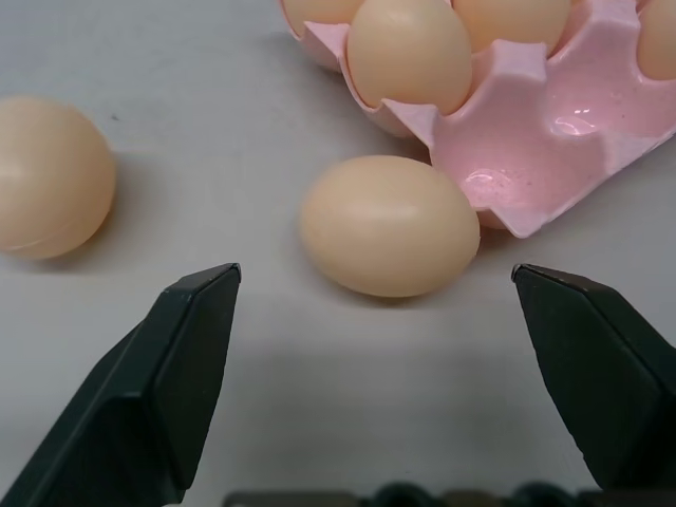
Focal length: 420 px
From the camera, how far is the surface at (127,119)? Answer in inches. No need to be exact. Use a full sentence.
The surface at (127,119) has a depth from the camera of 6 in.
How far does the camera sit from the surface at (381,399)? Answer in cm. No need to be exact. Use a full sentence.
The surface at (381,399) has a depth from the camera of 11 cm.
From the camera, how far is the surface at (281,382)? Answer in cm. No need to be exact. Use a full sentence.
The estimated depth of the surface at (281,382) from the camera is 10 cm.
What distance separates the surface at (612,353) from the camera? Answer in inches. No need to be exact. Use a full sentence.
The depth of the surface at (612,353) is 3 in.
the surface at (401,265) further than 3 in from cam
yes
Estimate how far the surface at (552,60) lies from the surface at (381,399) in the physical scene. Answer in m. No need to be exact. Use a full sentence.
In the real scene, the surface at (381,399) and the surface at (552,60) are separated by 0.13 m, point to point.
